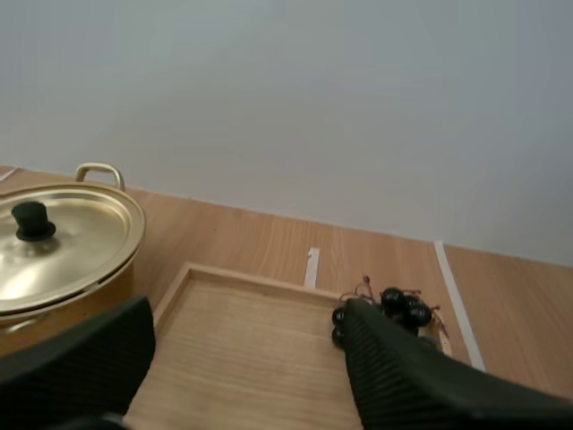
Tell me how far into the scene the spot at [380, 196] sits, measured from the camera. -> 44.6 centimeters
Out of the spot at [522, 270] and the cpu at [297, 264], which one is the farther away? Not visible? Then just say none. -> none
Which is the more distant of the spot at [171, 170] and the spot at [264, 73]? -> the spot at [171, 170]
Can the camera see the tray right now? Reply YES or NO. -> YES
